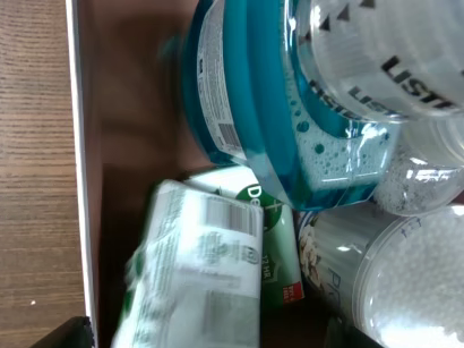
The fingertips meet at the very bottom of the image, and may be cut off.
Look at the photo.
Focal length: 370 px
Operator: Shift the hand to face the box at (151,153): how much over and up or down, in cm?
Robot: 3.3 left, then 0.7 up
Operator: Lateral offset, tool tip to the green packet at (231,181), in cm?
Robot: 1.1 right
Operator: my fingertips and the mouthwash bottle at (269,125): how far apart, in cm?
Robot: 5.5
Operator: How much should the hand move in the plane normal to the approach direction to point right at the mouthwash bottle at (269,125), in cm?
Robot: 1.5 right, then 5.1 up
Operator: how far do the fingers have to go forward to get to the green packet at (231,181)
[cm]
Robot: 11.0
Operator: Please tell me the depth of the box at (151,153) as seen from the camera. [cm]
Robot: 20.6
